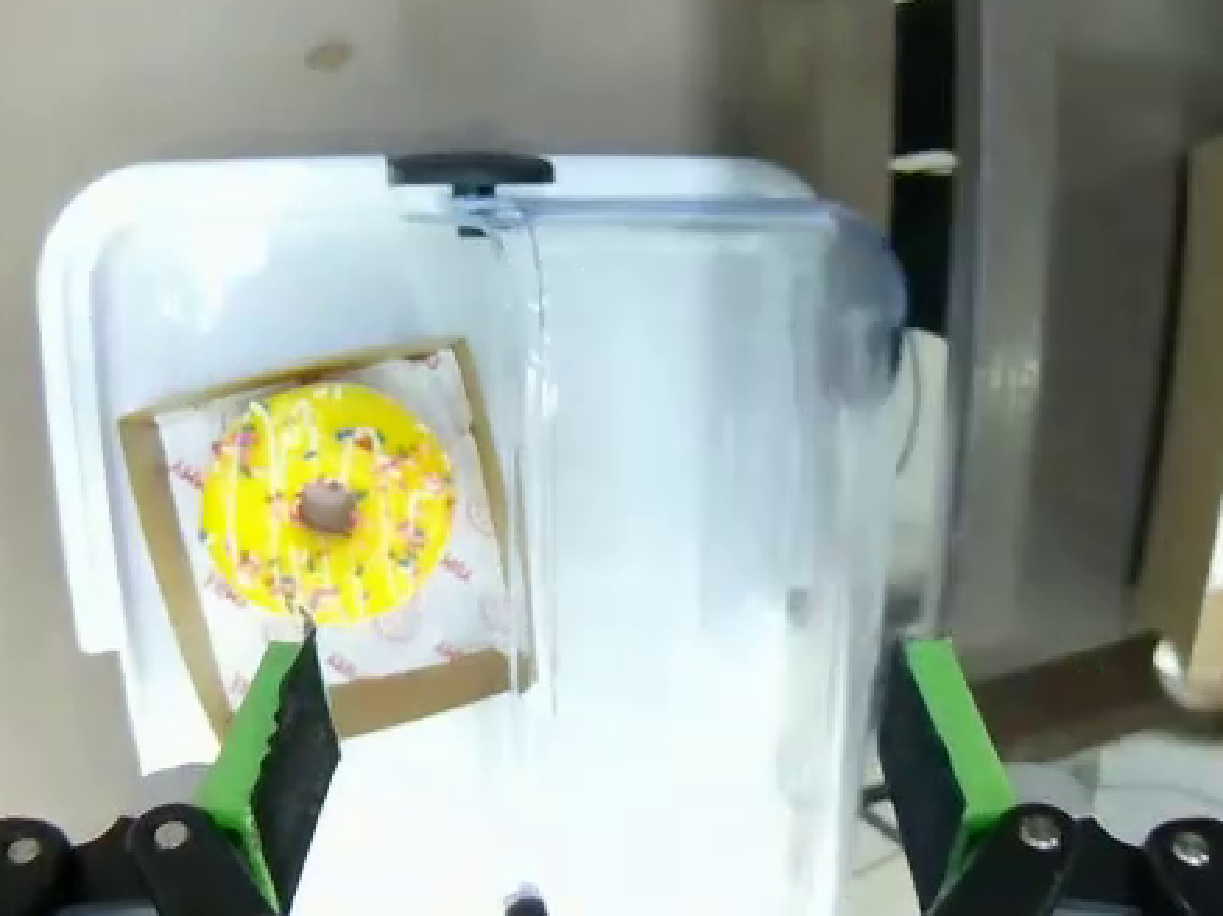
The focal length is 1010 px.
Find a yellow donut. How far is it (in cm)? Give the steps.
Location: (325, 520)
Edges: (211, 470), (448, 534)
Size in pixels = √((448 - 211)² + (534 - 470)²) = 245 px
Real size ≈ 9.0 cm
Depth = focal length × real size / size in pixels = 1010 × 9.0 / 245 = 37.1 cm
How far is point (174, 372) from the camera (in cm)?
35.0
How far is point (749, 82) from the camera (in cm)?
40.1
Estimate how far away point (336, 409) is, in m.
0.35
